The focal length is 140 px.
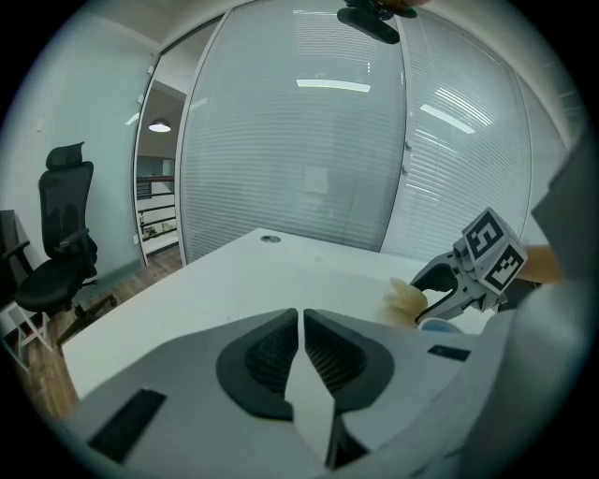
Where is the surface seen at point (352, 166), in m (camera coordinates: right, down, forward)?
(0.195, -0.255, 0.458)

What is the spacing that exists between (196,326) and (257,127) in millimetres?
659

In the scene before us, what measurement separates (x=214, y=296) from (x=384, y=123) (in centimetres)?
69.7

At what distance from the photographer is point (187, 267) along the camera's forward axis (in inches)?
9.56

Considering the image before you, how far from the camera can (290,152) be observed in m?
0.489

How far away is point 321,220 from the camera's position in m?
0.542

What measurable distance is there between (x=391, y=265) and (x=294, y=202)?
1.350 feet

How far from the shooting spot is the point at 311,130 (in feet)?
1.471

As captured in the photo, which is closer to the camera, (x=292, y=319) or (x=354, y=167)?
(x=292, y=319)

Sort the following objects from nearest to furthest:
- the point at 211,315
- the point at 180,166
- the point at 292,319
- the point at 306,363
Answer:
the point at 292,319 → the point at 306,363 → the point at 211,315 → the point at 180,166

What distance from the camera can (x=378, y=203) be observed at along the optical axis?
47.4 centimetres

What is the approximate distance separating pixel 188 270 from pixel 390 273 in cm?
48.4

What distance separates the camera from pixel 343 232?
535 mm

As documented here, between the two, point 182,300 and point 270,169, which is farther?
point 270,169

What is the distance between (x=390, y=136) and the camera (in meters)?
0.391

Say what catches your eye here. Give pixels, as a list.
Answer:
- black office chair (61,235)

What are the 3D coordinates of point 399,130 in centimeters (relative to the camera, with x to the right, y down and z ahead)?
(36.8, -38.8, 37.5)

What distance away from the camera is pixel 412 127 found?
1.149 ft
